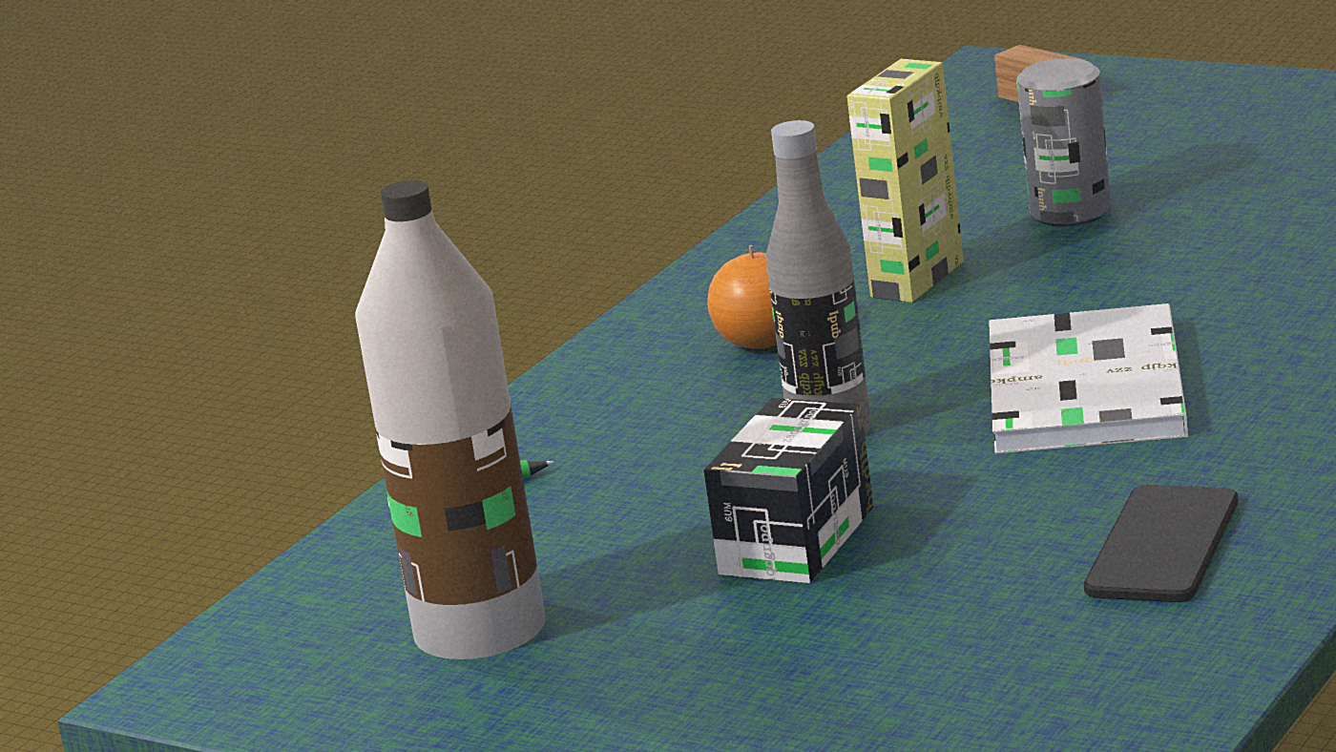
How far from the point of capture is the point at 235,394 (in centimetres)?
443.1

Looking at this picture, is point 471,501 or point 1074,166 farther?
point 1074,166

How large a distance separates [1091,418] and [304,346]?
2.223 meters

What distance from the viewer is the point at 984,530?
92.95 inches

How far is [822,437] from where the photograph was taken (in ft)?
7.677

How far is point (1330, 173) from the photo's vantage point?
2.862 metres

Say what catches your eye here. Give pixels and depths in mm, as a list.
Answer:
- book [1085,379]: 2518 mm

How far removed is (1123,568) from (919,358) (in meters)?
0.404

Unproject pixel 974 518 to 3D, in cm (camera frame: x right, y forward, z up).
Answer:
(20.7, 237.8, -9.6)

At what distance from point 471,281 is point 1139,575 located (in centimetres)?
46.6

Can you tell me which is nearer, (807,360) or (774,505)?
(774,505)

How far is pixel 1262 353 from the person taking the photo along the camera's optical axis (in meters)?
2.560

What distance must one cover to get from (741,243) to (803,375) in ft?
1.350

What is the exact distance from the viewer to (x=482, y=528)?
7.398 feet

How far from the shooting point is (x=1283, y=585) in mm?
2236

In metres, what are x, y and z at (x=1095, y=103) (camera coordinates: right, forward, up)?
(0.339, 2.797, 0.216)

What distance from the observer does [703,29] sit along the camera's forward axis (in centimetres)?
552.0

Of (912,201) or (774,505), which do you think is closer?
(774,505)
